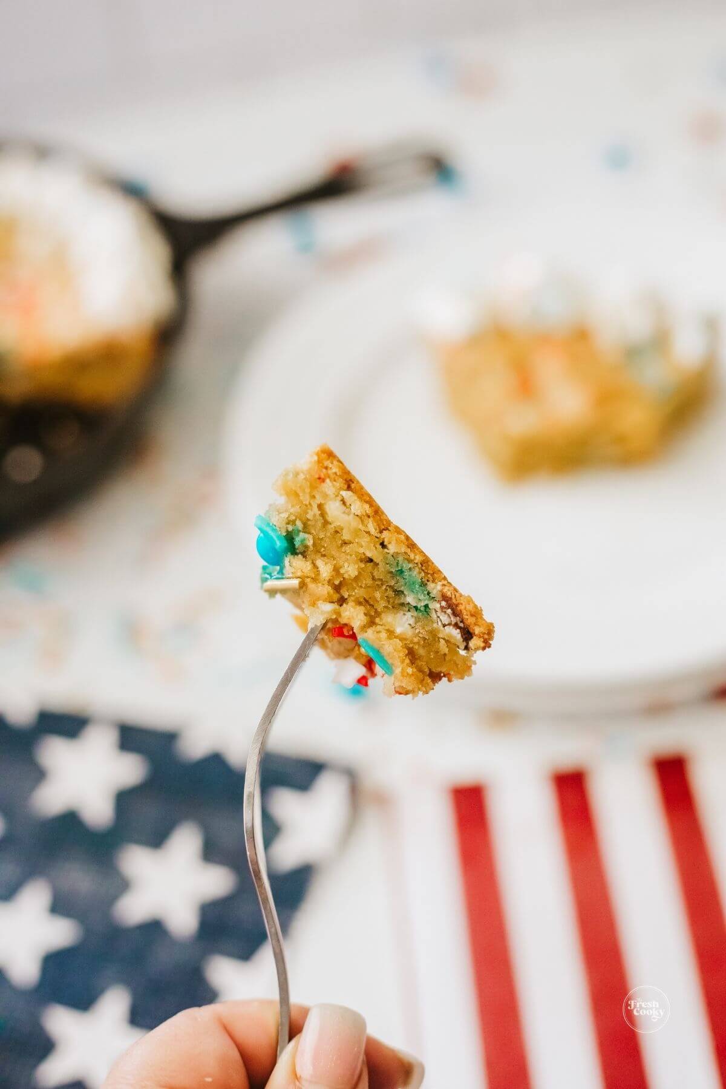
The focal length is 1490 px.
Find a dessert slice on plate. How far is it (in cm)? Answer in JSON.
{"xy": [570, 374], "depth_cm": 46.9}
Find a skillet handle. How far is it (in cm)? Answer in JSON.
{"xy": [327, 189], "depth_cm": 50.3}
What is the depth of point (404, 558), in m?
0.32
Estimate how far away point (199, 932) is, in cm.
40.3
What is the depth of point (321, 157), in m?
0.58
